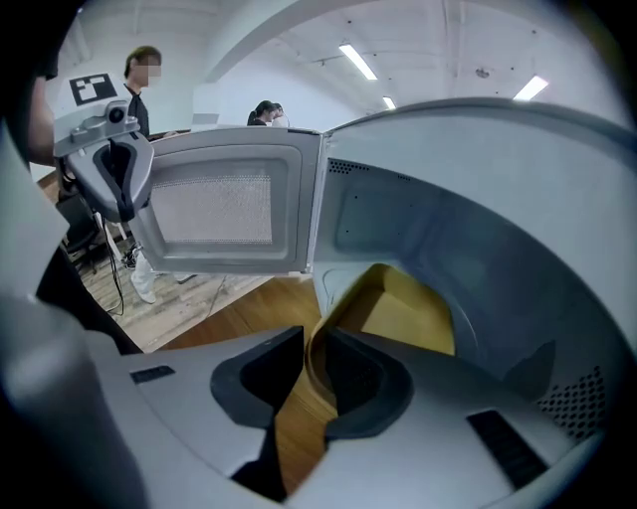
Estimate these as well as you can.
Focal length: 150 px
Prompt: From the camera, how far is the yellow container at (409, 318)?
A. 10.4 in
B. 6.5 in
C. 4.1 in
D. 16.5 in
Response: B

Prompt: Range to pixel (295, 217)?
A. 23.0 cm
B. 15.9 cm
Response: A

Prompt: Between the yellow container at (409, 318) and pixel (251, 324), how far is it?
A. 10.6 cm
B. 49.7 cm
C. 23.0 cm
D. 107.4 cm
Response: C

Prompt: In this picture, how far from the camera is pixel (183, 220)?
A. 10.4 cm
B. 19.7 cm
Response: B

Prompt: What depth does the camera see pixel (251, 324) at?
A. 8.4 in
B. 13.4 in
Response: A

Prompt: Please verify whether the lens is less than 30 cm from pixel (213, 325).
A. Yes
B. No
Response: A

